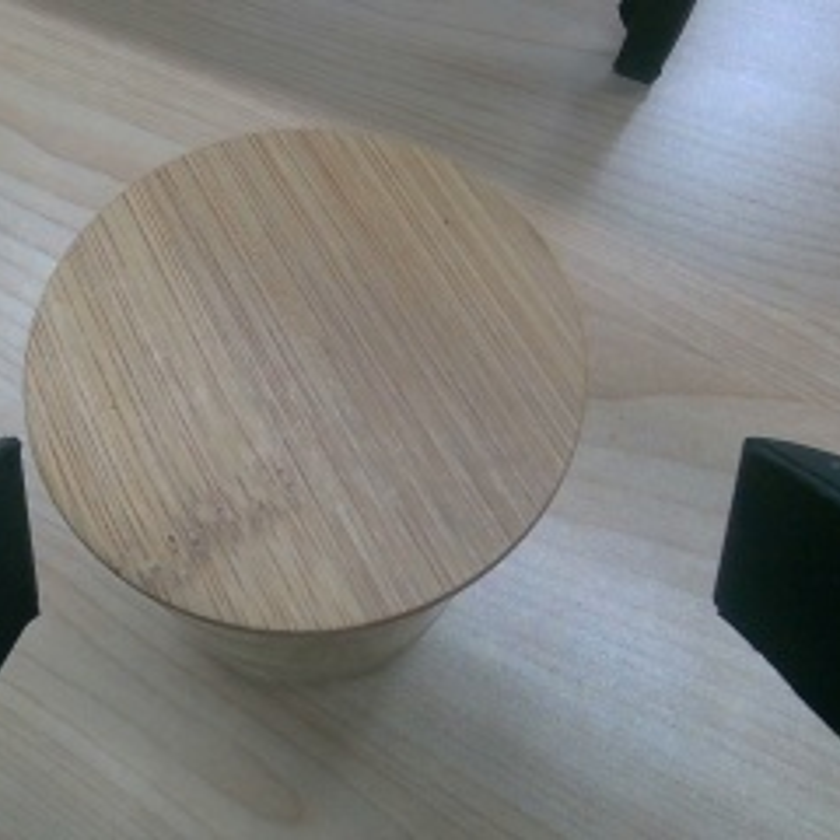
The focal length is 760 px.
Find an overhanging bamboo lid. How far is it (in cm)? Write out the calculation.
Location: (306, 351)
Endpoints: (117, 570), (493, 194)
Size in pixels = √((493 - 117)² + (570 - 194)²) = 532 px
Actual size ≈ 7.1 cm
Distance = focal length · actual size / size in pixels = 760 · 7.1 / 532 = 10.1 cm
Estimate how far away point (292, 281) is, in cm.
10.3
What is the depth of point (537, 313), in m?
0.100
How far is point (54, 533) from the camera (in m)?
0.200
